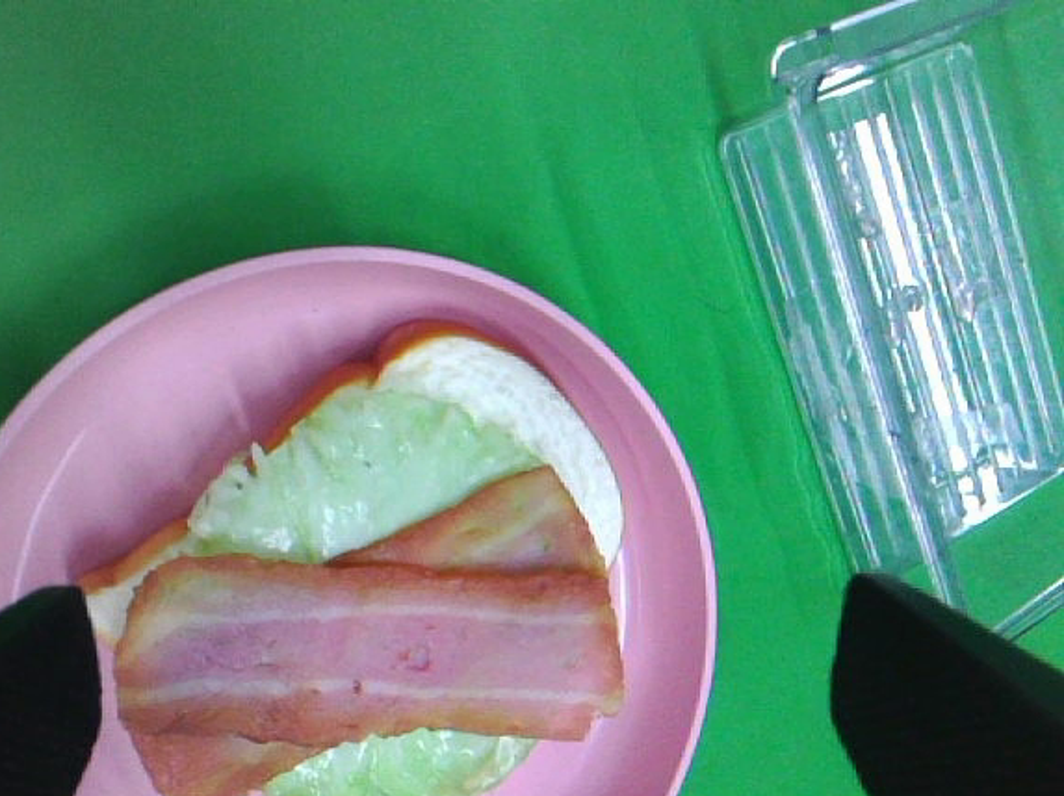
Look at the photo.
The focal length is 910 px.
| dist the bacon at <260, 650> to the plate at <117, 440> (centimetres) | 6.4 |
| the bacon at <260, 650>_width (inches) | 1.7 |
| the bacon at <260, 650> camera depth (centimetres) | 22.8 |
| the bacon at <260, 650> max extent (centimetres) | 13.3 |
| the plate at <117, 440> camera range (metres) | 0.233 |
